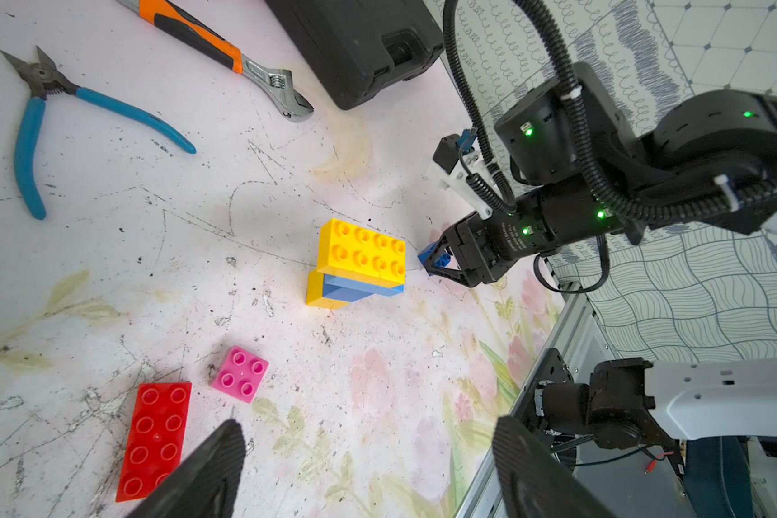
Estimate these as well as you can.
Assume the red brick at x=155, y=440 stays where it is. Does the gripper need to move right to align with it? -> Nope.
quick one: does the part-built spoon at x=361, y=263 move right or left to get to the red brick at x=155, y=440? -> Left.
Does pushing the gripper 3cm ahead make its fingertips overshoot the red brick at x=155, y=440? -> Nope.
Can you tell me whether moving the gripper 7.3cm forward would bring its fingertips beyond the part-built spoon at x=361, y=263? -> Nope.
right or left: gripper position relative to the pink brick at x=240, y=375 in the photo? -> Right.
